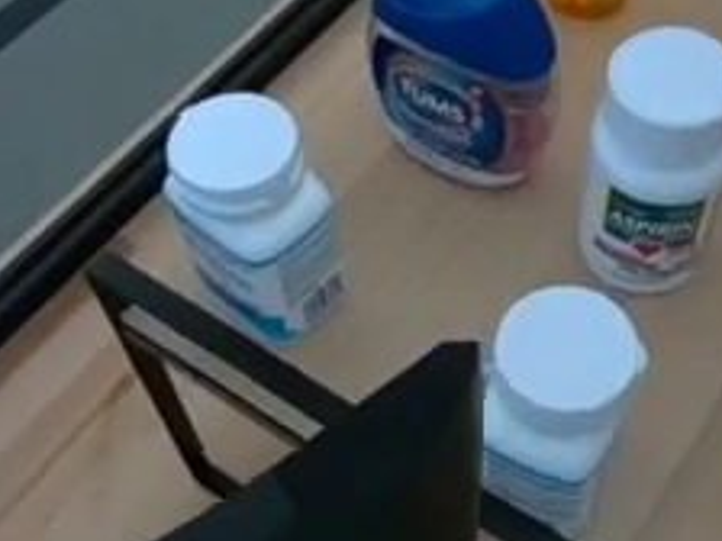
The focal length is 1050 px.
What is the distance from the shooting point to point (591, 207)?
35.5cm

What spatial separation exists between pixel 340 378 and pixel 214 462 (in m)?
0.169

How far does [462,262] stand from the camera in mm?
392

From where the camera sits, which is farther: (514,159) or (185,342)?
(514,159)

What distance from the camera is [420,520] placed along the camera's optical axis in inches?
3.15

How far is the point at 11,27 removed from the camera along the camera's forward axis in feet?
6.198

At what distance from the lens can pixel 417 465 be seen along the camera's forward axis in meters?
0.078

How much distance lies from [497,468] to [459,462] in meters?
0.212

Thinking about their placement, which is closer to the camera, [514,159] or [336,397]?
[336,397]

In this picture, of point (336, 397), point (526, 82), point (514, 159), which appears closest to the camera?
point (336, 397)

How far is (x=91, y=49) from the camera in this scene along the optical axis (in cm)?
184.7

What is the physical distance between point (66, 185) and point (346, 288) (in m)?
1.382

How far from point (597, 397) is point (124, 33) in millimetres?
1715

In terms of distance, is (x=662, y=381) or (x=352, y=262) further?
(x=352, y=262)

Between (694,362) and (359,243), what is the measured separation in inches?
5.19

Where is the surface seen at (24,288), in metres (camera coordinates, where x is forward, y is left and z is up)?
(0.559, 0.162, -0.008)

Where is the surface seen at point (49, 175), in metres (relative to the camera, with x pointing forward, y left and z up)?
(1.702, 0.460, 0.147)

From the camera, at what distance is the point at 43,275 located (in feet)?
1.850

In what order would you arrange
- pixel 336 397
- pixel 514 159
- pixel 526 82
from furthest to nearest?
pixel 514 159
pixel 526 82
pixel 336 397

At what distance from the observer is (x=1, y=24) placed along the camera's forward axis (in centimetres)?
189.5

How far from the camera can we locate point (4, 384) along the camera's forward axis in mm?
550

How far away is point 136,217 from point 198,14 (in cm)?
136.7

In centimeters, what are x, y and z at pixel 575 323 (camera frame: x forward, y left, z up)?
(27.9, -5.8, -1.5)
